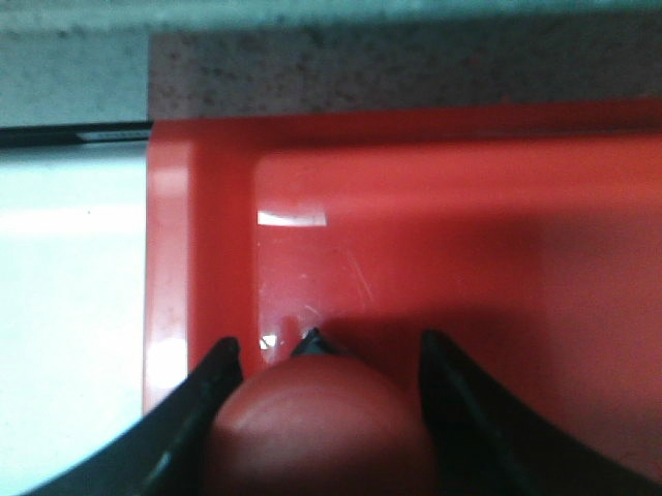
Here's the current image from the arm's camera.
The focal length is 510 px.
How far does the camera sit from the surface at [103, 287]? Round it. 16 cm
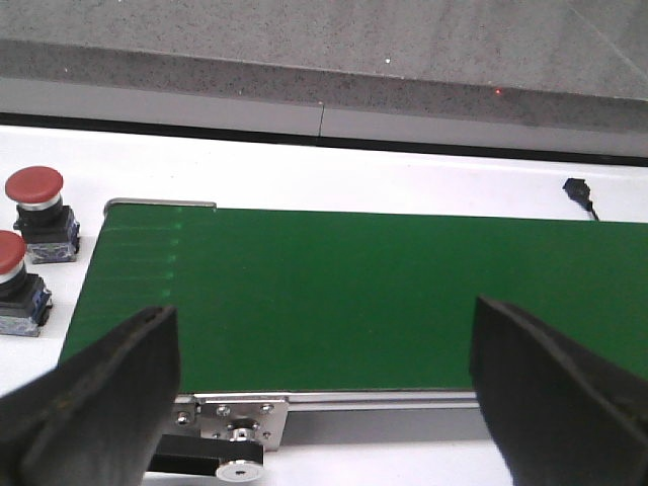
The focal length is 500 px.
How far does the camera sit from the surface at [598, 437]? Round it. 7 cm
